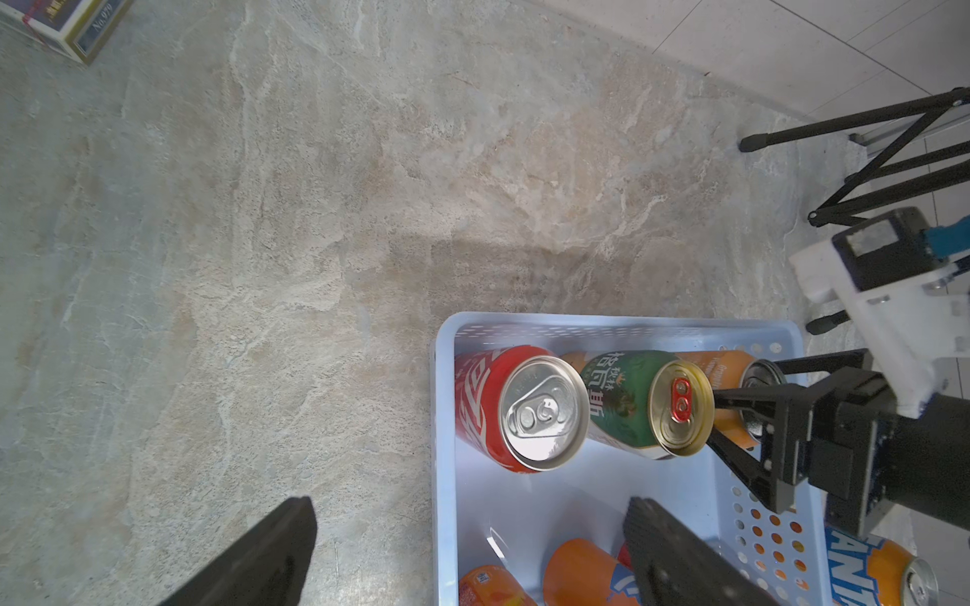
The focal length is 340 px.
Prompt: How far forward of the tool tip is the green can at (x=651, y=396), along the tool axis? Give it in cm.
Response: 9.1cm

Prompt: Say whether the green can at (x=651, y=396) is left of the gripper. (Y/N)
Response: N

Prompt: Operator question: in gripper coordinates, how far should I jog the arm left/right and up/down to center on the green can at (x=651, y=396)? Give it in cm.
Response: right by 10.3cm; down by 3.7cm

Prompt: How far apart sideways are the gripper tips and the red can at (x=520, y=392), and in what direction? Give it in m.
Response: right by 0.025m

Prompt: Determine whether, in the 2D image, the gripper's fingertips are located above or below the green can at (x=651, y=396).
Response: below

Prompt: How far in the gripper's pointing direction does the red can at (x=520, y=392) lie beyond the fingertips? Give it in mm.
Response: 73mm

